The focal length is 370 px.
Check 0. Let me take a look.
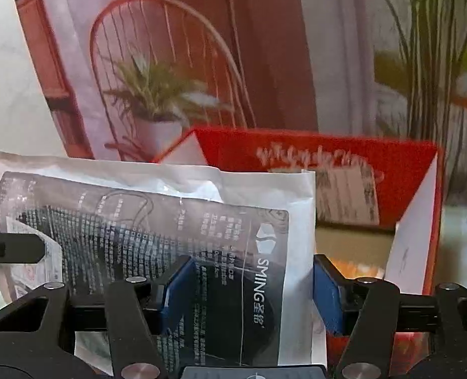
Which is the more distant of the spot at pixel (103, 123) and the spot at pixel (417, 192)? spot at pixel (103, 123)
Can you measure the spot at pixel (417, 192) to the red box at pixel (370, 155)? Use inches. 2.6
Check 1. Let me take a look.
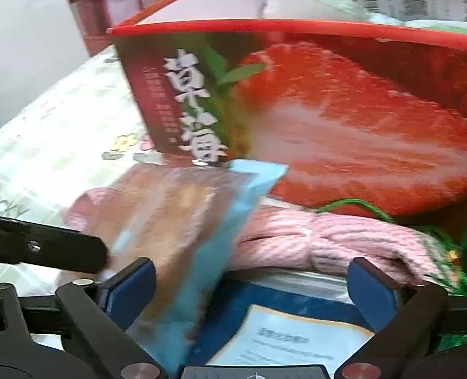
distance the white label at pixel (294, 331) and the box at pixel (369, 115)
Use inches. 4.4
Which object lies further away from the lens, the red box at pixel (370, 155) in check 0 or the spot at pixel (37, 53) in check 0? spot at pixel (37, 53) in check 0
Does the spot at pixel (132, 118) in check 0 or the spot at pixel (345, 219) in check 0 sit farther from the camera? spot at pixel (132, 118) in check 0
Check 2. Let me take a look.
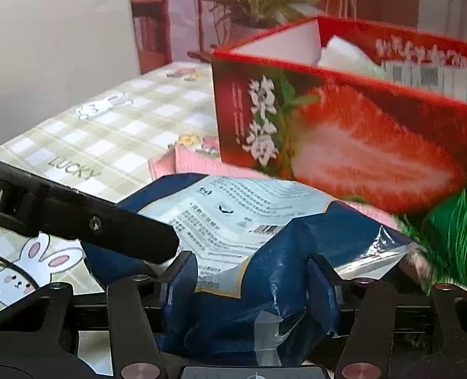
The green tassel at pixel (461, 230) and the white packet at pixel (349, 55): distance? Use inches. 11.0
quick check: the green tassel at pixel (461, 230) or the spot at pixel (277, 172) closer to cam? green tassel at pixel (461, 230)
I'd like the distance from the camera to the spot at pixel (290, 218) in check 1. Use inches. 8.2
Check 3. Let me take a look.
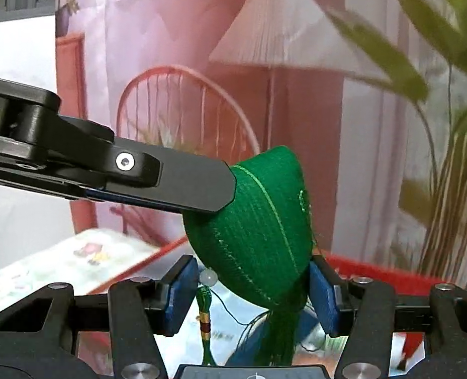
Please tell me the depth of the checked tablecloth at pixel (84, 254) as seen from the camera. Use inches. 25.0
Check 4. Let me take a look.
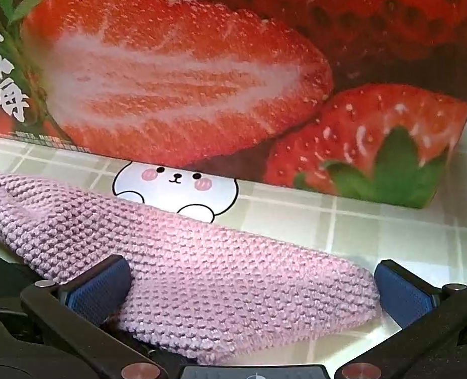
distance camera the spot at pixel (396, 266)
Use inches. 4.7
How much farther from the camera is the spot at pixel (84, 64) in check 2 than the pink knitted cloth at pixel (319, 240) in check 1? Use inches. 38.9
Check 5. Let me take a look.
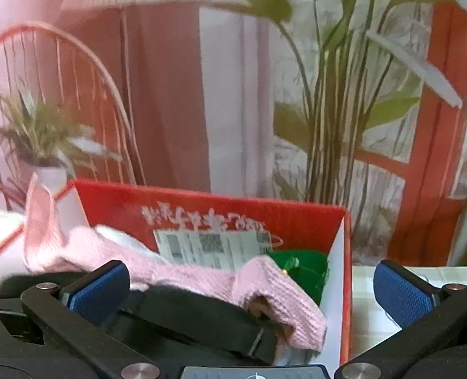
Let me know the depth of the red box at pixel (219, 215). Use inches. 15.1
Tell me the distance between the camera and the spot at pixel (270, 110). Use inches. 19.5
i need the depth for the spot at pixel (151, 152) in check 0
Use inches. 32.2
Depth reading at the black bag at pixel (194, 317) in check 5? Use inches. 10.4
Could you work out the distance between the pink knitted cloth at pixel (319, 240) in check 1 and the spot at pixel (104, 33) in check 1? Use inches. 35.9
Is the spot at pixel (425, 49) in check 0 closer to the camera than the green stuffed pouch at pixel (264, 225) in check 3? No
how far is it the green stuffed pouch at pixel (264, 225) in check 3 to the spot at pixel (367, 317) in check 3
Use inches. 2.2
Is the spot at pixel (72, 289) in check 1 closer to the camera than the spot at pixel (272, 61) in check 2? Yes
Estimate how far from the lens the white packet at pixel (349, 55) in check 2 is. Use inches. 16.8
